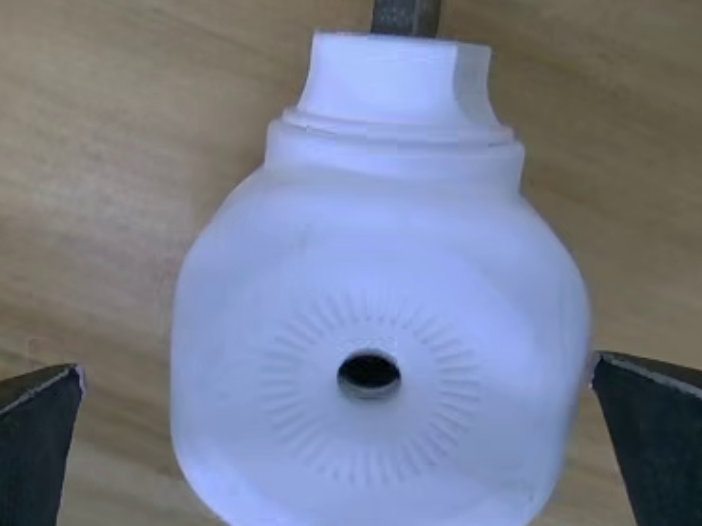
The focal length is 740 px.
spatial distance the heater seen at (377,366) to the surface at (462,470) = 16 millimeters
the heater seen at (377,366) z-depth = 88 millimeters
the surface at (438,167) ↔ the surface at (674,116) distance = 53 millimeters
